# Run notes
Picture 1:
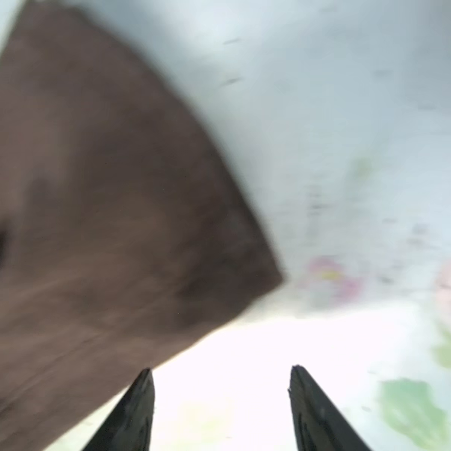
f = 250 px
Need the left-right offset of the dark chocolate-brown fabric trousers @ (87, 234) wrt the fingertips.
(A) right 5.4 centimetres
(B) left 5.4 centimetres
B
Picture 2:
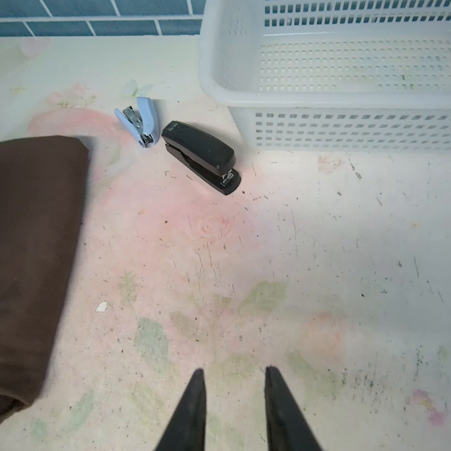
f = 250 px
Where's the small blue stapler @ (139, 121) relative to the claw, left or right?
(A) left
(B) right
A
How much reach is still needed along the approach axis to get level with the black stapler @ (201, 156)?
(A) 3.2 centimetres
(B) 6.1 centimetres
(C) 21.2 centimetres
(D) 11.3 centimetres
C
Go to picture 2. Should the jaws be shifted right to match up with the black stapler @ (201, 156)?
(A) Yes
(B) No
B
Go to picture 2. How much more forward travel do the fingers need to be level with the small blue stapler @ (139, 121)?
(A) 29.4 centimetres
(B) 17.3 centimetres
A
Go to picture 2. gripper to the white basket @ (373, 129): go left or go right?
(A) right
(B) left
A
